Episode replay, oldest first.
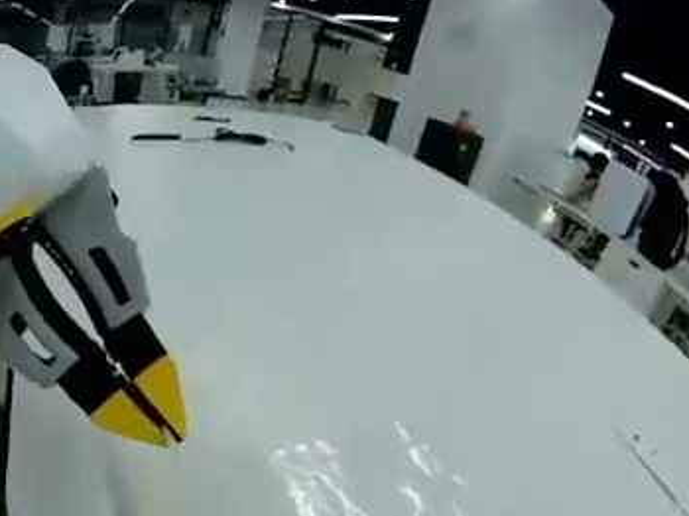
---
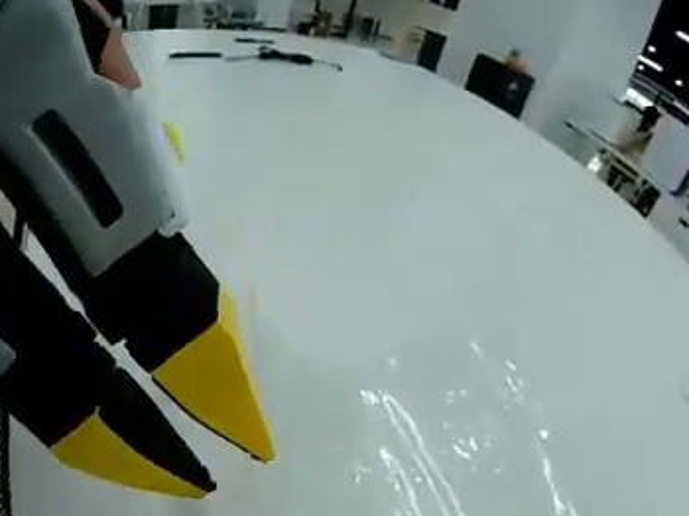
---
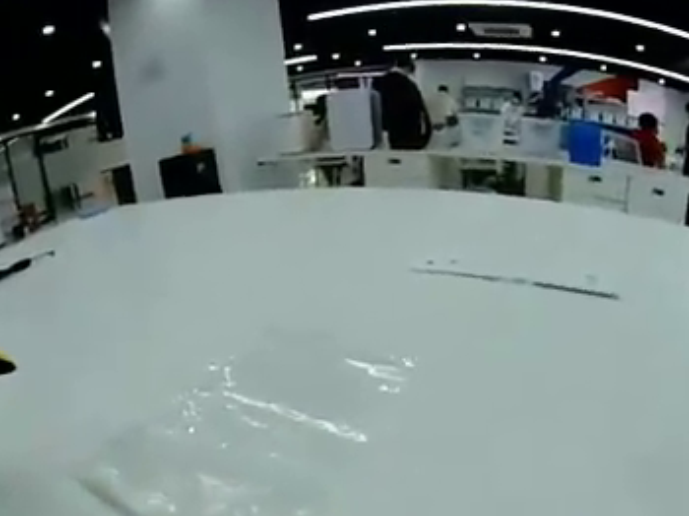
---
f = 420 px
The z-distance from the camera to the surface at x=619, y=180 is 1926 millimeters.
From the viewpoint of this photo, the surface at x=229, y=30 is 2402 millimeters away.
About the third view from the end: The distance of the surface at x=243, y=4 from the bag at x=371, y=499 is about 6360 millimeters.
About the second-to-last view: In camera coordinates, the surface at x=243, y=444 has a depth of 96 millimeters.
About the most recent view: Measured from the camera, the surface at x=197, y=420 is 293 millimeters away.
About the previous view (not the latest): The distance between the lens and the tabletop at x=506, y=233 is 463 millimeters.
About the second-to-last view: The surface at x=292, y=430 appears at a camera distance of 196 millimeters.
